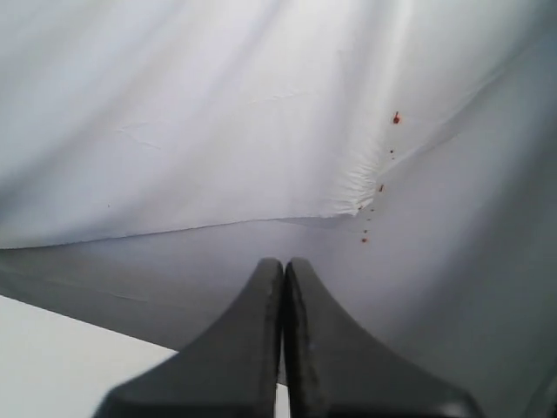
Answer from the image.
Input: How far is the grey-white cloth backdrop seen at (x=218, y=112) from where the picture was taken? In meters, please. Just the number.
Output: 0.835
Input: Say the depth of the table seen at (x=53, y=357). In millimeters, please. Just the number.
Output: 595
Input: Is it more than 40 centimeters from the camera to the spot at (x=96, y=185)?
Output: yes
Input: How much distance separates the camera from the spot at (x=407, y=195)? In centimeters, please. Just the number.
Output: 84.6
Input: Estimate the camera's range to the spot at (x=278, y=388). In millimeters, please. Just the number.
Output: 643
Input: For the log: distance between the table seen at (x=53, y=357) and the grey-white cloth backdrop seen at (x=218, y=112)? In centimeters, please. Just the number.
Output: 49.0
